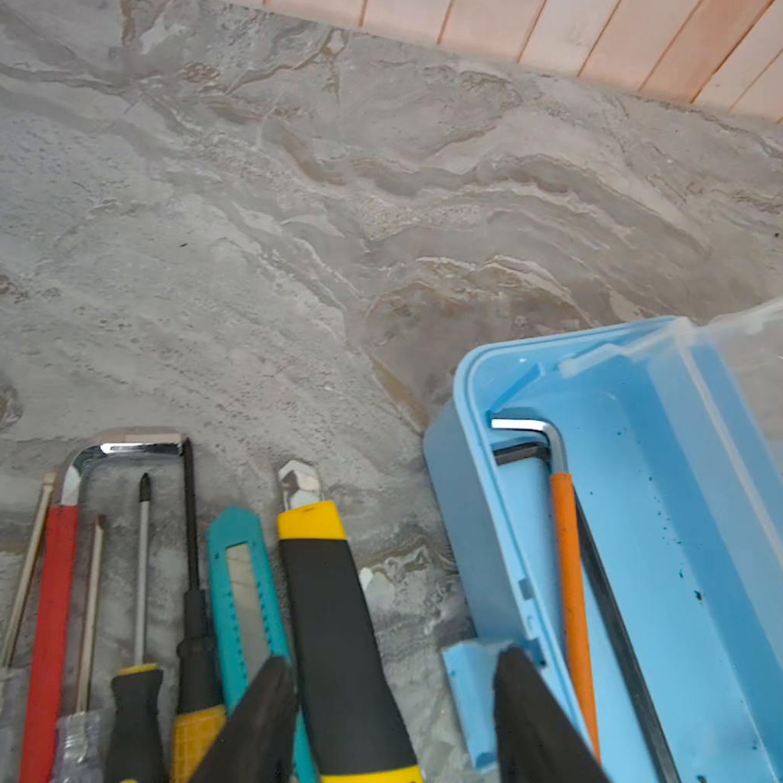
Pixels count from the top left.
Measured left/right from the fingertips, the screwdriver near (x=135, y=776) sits 9.1 cm to the left.
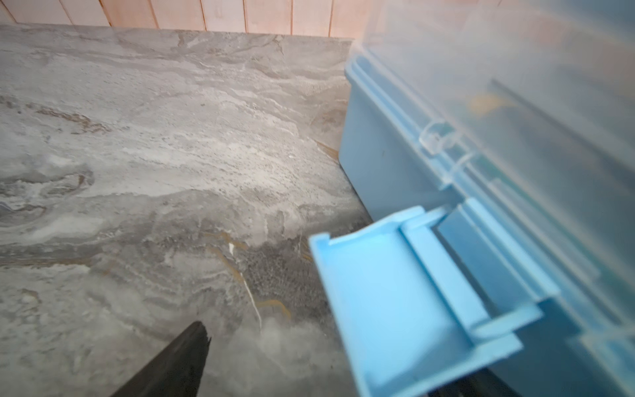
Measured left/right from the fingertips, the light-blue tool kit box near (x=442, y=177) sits 5.4 cm to the right.
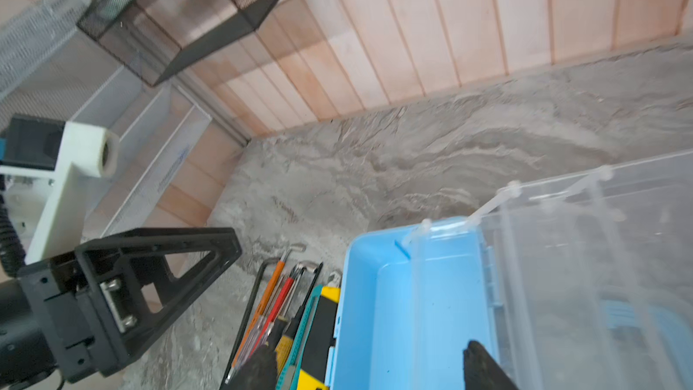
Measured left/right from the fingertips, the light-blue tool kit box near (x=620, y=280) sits 23.9 cm to the right.
